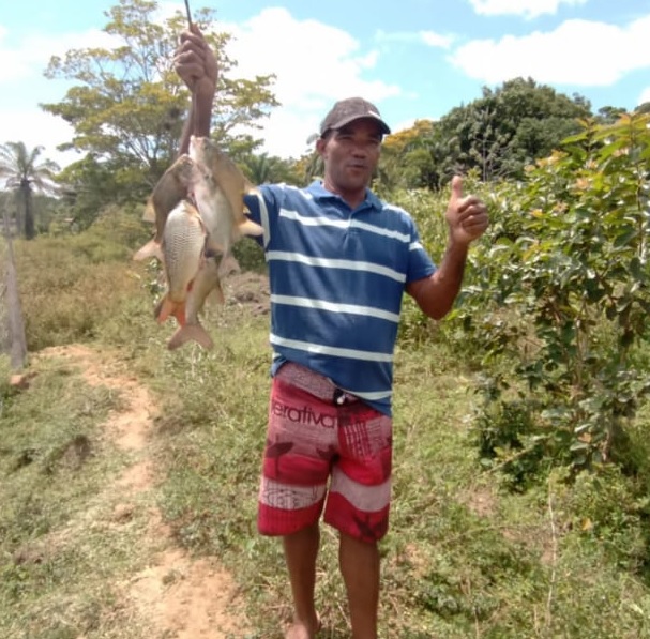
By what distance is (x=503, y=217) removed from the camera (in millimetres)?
3725

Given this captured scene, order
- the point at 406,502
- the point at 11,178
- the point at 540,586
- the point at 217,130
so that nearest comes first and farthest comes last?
the point at 540,586, the point at 406,502, the point at 217,130, the point at 11,178

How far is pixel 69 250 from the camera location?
14211 millimetres

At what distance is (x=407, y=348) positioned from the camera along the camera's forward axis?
19.6 ft

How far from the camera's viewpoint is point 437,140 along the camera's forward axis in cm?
2014

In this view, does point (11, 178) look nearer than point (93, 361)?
No

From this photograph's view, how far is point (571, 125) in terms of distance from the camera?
61.4 ft

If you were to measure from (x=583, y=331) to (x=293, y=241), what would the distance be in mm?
2019

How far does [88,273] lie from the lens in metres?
11.8

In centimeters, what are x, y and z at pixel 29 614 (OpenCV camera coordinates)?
(-133, 133, 273)

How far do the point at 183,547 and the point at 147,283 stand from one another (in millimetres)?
6036

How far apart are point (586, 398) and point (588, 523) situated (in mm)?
590

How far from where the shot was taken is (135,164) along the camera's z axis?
59.9 ft

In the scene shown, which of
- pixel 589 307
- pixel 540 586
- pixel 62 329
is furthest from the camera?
pixel 62 329

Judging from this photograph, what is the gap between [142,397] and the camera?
5.76 m

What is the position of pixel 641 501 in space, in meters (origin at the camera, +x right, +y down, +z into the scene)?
(1.54, 0.88, 2.94)

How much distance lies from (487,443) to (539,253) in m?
1.29

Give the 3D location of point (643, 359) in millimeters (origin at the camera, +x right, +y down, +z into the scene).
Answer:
(2317, 289, 4422)

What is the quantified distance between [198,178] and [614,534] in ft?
8.10

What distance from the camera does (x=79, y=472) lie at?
434 cm

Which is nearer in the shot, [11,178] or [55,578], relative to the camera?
[55,578]

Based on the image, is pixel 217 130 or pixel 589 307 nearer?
pixel 589 307

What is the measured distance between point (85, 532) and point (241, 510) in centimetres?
97
